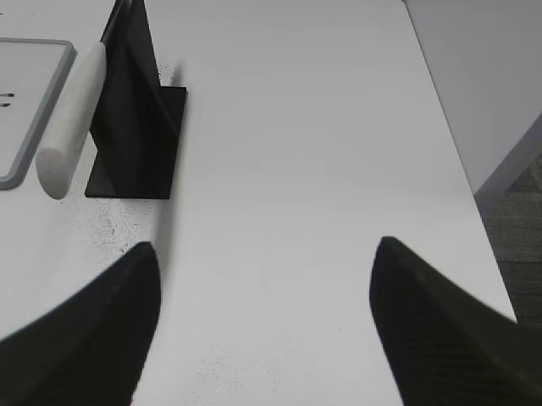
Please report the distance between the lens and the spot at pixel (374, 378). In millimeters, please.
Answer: The distance from the camera to the spot at pixel (374, 378) is 319 mm.
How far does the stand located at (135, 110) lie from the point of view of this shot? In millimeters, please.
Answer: In camera coordinates, the stand located at (135, 110) has a depth of 374 mm.
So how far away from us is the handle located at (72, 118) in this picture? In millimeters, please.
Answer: The handle located at (72, 118) lies at roughly 252 mm from the camera.
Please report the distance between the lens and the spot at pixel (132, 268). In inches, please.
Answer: The distance between the lens and the spot at pixel (132, 268) is 3.9 in.
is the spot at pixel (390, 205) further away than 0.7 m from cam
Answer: Nope.
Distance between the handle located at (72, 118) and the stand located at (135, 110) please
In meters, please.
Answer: The segment joining the handle located at (72, 118) and the stand located at (135, 110) has a length of 0.124 m.
